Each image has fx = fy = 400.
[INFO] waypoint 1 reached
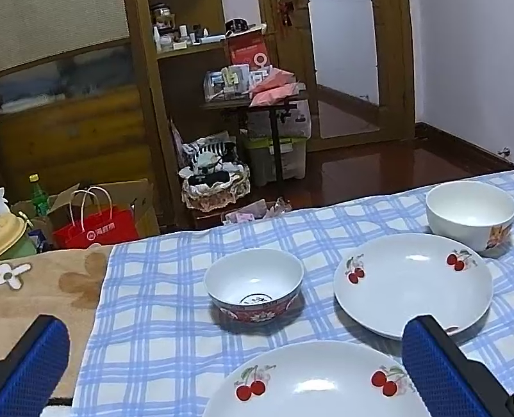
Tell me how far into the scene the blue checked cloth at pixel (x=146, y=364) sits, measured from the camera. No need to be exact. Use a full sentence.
The blue checked cloth at pixel (x=146, y=364) has a depth from the camera of 0.4 metres.
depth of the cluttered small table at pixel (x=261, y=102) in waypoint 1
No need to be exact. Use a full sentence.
In camera coordinates, the cluttered small table at pixel (x=261, y=102) in waypoint 1 has a depth of 1.3 metres.
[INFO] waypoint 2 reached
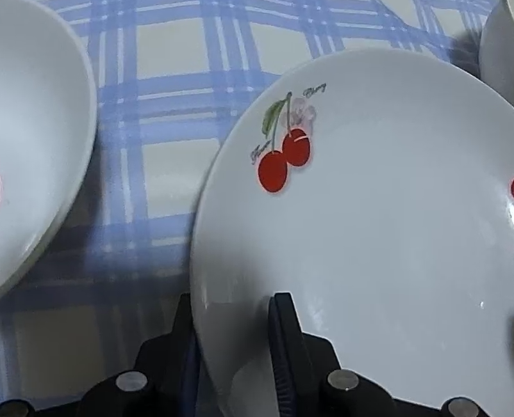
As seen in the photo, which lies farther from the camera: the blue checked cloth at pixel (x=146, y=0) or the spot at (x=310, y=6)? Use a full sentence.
Depth comparison of the blue checked cloth at pixel (x=146, y=0) and the spot at (x=310, y=6): the farther is the spot at (x=310, y=6).
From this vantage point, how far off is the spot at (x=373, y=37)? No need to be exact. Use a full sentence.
The spot at (x=373, y=37) appears at a camera distance of 0.2 metres.
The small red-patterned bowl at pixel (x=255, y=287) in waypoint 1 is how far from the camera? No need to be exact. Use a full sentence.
Looking through the camera, the small red-patterned bowl at pixel (x=255, y=287) in waypoint 1 is about 0.5 metres away.
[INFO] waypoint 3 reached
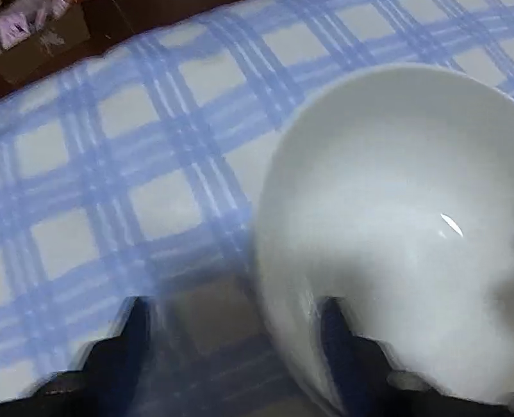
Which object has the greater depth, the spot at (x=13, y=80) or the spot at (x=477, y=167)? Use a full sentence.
Depth comparison of the spot at (x=13, y=80) and the spot at (x=477, y=167): the farther is the spot at (x=13, y=80).
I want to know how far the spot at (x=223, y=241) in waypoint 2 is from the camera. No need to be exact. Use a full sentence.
The spot at (x=223, y=241) in waypoint 2 sits 0.1 metres from the camera.
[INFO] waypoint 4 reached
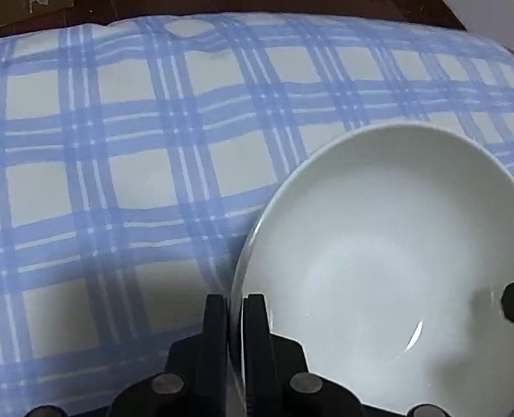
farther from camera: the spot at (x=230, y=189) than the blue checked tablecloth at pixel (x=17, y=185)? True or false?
True.
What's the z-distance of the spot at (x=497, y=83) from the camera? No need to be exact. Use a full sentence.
The spot at (x=497, y=83) lies at roughly 0.3 metres from the camera.
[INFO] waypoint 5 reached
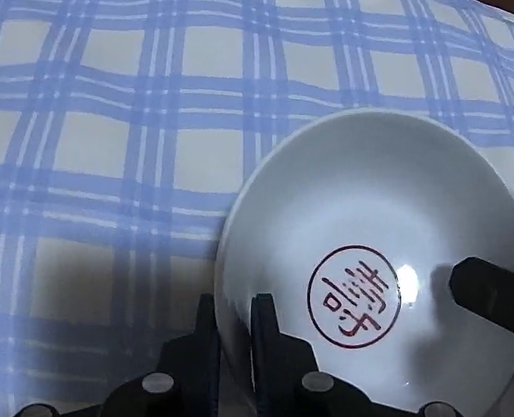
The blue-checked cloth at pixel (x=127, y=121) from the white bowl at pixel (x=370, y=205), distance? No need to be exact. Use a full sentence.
As the crow flies, the blue-checked cloth at pixel (x=127, y=121) to the white bowl at pixel (x=370, y=205) is 0.1 metres.
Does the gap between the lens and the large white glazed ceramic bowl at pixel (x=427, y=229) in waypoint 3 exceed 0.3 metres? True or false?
False.
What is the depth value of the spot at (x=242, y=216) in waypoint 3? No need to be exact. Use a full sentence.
Measured from the camera, the spot at (x=242, y=216) in waypoint 3 is 0.2 metres away.
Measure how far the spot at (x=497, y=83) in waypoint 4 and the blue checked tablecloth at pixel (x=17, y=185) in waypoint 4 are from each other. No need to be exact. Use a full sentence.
The distance from the spot at (x=497, y=83) in waypoint 4 to the blue checked tablecloth at pixel (x=17, y=185) in waypoint 4 is 0.4 metres.
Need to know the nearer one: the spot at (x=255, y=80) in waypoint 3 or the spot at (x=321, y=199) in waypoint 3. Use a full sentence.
Weighing the spot at (x=255, y=80) in waypoint 3 against the spot at (x=321, y=199) in waypoint 3 for camera distance, the nearer is the spot at (x=321, y=199) in waypoint 3.
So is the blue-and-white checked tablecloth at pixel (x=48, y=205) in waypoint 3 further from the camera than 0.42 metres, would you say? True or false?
False.
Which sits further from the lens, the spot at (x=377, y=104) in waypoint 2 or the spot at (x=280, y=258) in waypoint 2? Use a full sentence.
Comparing the spot at (x=377, y=104) in waypoint 2 and the spot at (x=280, y=258) in waypoint 2, the more distant object is the spot at (x=377, y=104) in waypoint 2.
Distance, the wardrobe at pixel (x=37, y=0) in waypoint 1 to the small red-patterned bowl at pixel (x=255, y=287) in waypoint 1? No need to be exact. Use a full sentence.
Taking depth into account, the wardrobe at pixel (x=37, y=0) in waypoint 1 and the small red-patterned bowl at pixel (x=255, y=287) in waypoint 1 are 1.4 metres apart.
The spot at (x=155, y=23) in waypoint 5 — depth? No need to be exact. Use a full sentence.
In camera coordinates, the spot at (x=155, y=23) in waypoint 5 has a depth of 0.2 metres.
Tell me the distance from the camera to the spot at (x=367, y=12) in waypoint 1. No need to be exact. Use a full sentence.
The depth of the spot at (x=367, y=12) in waypoint 1 is 2.0 metres.
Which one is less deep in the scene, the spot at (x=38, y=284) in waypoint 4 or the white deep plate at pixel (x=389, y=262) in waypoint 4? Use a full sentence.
When the spot at (x=38, y=284) in waypoint 4 and the white deep plate at pixel (x=389, y=262) in waypoint 4 are compared by distance to the camera, the closer is the spot at (x=38, y=284) in waypoint 4.
